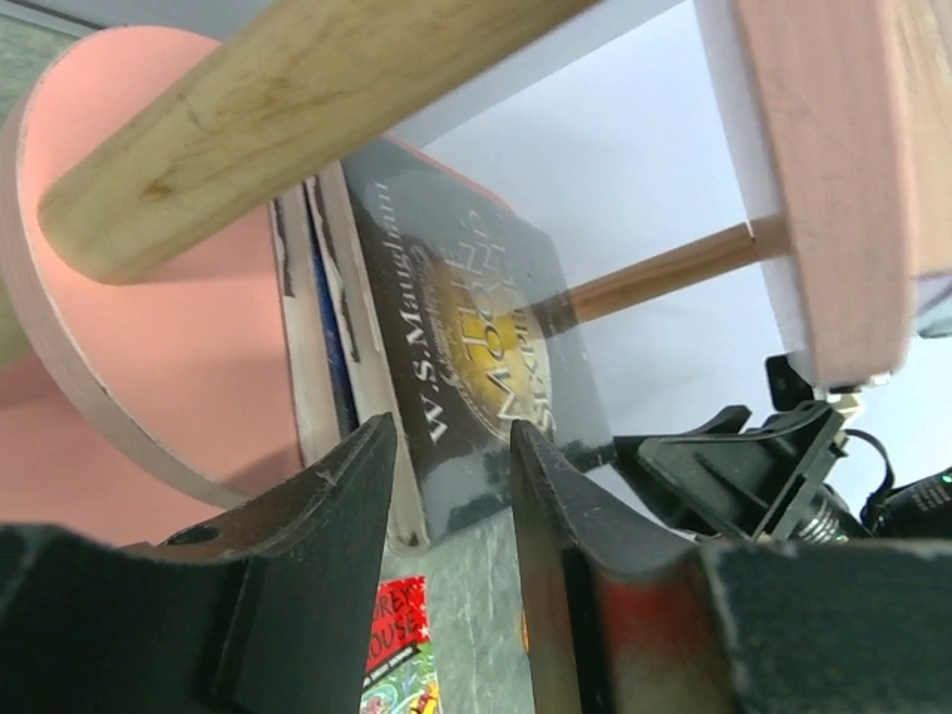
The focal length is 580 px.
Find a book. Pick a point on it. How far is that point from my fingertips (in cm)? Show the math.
Where the fingertips would meet: at (450, 430), depth ≈ 14.9 cm
Book: at (451, 298), depth ≈ 23.3 cm
Forward = object depth - fingertip depth = 23.3 - 14.9 = 8.4 cm
Right of the fingertips ≈ -0.3 cm
Down from the fingertips ≈ -4.3 cm
Straight-line distance = √(forward² + right² + down²) = √(8.4² + (-0.3)² + (-4.3)²) = 9.4 cm
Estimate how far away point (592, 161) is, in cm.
71.2
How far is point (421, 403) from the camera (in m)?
0.19
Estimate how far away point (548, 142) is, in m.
0.73
